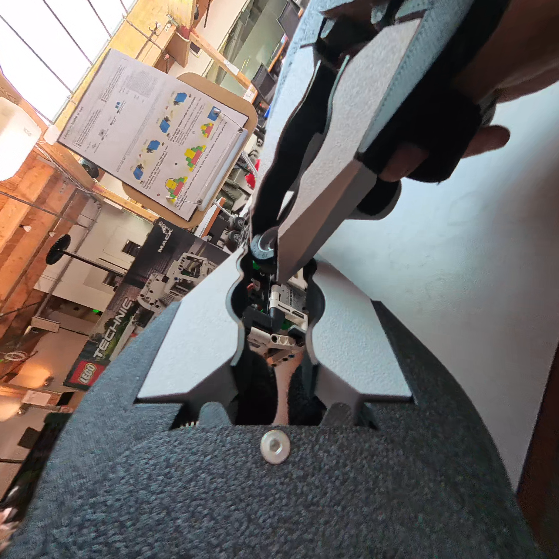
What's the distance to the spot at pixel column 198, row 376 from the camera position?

6.7 cm

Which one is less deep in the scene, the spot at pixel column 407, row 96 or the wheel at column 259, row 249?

the spot at pixel column 407, row 96

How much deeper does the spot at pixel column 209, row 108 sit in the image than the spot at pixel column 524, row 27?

49.8 cm

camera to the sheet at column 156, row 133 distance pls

59.9 cm

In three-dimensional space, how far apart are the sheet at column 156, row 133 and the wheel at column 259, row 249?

65.1 cm

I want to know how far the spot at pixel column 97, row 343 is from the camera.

46.1 cm

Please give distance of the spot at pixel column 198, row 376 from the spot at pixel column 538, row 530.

13.6 cm

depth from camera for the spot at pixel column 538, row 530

9.0 cm

